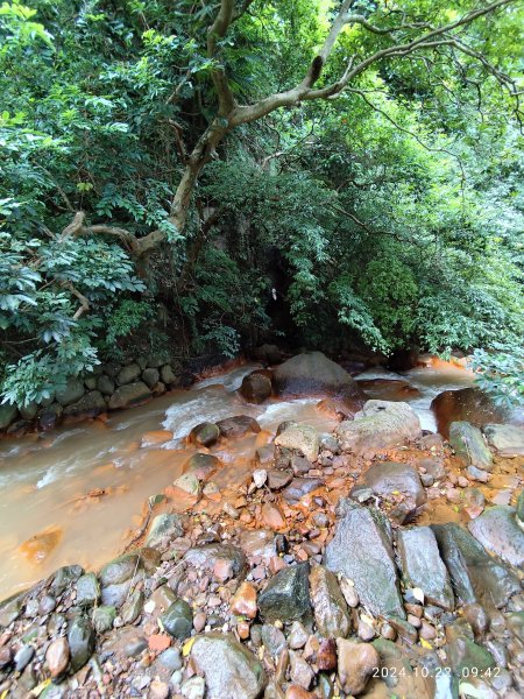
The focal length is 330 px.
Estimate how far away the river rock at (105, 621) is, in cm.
216.8
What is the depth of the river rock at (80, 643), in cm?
200.8
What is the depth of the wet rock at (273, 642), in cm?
200.0
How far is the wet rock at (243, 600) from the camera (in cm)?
218.4
